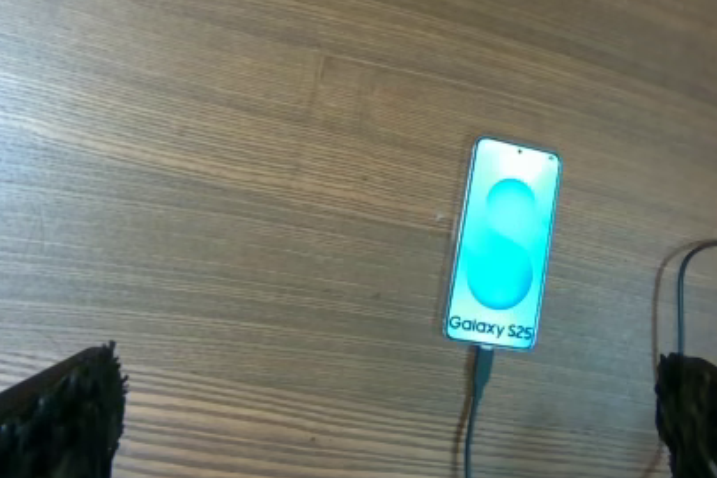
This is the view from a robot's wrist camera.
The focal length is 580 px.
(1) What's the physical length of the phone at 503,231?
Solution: 14.5 cm
